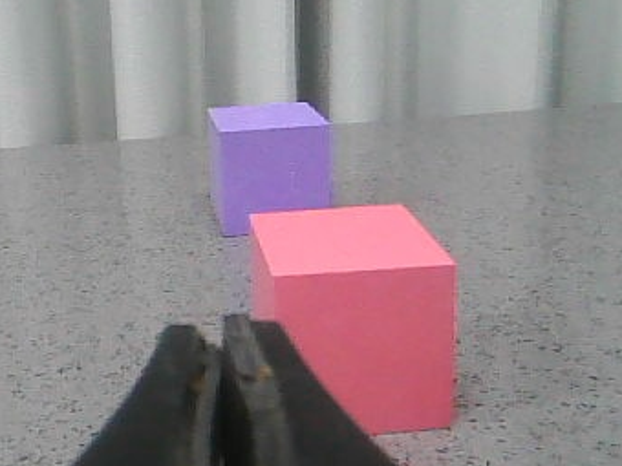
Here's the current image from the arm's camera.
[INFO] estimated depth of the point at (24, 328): 38.8 cm
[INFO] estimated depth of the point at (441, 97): 78.4 cm
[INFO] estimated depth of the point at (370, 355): 30.2 cm
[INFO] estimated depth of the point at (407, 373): 30.7 cm
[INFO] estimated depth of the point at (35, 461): 29.6 cm
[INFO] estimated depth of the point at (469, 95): 77.8 cm
